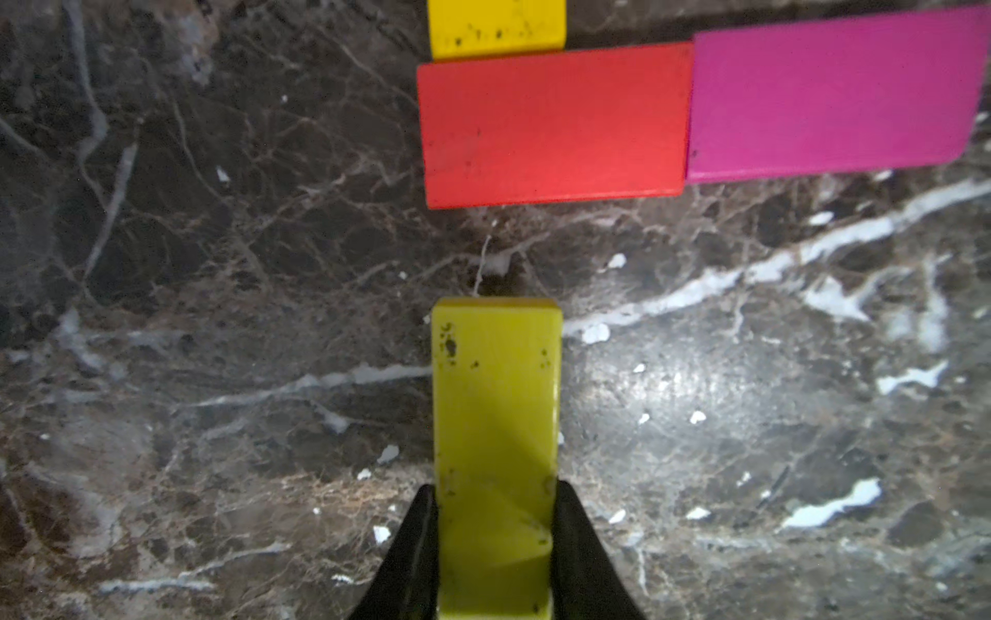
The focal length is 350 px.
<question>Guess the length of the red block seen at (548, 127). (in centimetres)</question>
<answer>close to 5.9 centimetres</answer>
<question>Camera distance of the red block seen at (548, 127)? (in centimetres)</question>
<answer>Maybe 7.8 centimetres.</answer>
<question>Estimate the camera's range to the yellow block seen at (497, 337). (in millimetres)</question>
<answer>Roughly 75 millimetres.</answer>
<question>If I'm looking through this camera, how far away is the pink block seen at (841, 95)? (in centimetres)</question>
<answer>Estimated at 7.5 centimetres.</answer>
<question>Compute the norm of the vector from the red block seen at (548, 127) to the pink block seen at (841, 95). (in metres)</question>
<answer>They're about 0.063 metres apart.</answer>
